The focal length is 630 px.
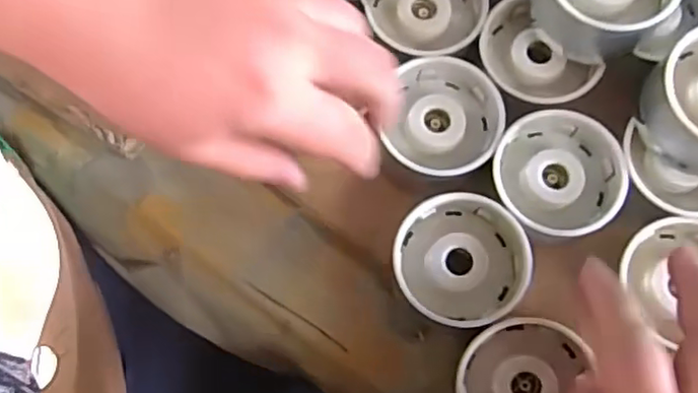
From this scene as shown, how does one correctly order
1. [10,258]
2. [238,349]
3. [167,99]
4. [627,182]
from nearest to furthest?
[167,99] < [10,258] < [627,182] < [238,349]

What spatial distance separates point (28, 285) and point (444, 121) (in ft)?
0.734

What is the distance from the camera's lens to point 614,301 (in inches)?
9.80

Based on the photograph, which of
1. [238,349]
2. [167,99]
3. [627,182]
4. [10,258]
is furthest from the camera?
[238,349]

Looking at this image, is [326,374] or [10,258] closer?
[10,258]

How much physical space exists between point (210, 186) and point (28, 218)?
102 mm

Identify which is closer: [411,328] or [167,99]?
[167,99]

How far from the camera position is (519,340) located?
0.321 m

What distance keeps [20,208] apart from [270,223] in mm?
129

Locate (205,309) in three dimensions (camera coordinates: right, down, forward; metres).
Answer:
(-0.085, 0.067, 0.361)

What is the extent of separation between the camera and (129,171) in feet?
1.172

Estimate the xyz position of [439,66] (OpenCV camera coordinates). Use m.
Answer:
(0.048, -0.069, 0.351)

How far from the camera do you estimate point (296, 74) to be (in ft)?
0.775

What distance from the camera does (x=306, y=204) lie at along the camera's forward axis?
1.164 feet

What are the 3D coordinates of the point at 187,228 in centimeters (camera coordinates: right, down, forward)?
(-9.2, 1.9, 35.1)

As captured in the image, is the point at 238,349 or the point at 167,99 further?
the point at 238,349

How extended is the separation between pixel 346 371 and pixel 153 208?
0.142m

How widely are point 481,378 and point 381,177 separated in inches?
4.72

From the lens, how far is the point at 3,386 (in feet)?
0.686

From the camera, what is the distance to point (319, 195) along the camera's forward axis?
0.354 metres

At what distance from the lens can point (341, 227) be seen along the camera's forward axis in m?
0.352

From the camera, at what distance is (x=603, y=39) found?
1.111ft

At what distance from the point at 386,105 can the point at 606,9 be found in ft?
0.469
